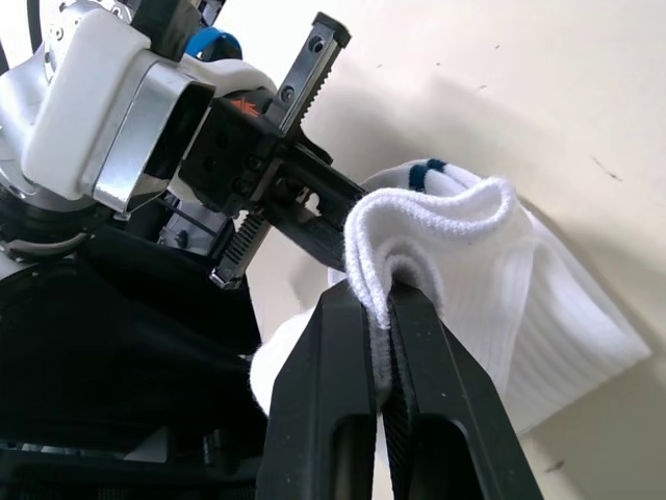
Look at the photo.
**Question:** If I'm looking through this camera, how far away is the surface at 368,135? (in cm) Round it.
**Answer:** 24 centimetres

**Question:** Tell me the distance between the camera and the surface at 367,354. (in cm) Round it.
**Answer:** 7 centimetres

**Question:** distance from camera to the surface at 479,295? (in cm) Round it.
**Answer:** 11 centimetres

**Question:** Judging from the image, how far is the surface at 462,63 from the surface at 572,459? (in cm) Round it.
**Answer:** 18 centimetres

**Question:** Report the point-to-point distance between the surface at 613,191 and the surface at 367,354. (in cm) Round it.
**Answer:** 12 centimetres

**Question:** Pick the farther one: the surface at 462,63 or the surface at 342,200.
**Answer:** The surface at 462,63

